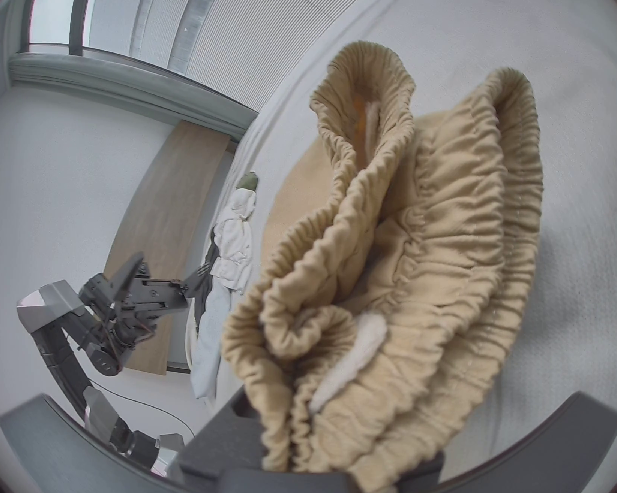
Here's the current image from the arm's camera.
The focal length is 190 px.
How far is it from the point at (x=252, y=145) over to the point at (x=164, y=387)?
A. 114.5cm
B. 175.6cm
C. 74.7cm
A.
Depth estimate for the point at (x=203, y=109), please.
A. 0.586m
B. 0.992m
B.
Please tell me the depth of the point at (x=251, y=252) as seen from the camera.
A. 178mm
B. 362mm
B.
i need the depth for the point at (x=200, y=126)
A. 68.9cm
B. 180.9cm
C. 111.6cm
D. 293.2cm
C.
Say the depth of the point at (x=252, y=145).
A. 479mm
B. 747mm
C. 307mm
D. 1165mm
B.
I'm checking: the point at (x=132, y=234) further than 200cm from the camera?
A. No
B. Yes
A.
